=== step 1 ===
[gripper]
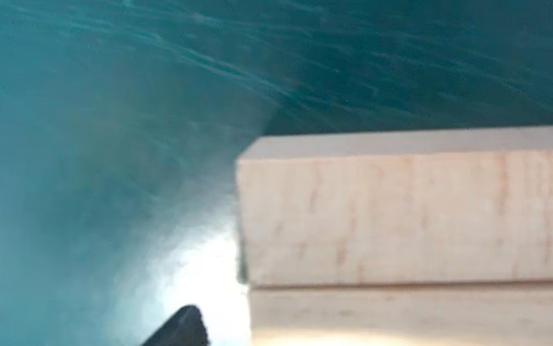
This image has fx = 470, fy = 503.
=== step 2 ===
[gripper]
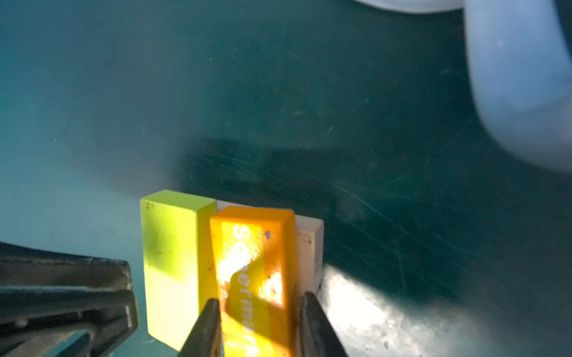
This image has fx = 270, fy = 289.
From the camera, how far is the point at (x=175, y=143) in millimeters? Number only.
131
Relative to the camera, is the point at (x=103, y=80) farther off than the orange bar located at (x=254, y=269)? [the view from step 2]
Yes.
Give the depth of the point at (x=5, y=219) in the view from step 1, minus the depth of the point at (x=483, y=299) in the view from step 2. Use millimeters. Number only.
33
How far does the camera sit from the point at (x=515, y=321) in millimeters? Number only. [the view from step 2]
98
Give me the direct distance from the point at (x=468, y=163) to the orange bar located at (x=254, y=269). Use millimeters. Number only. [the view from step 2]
74
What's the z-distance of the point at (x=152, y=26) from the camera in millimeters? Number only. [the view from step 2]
123
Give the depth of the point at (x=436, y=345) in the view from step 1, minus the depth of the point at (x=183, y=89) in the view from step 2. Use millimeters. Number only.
-29
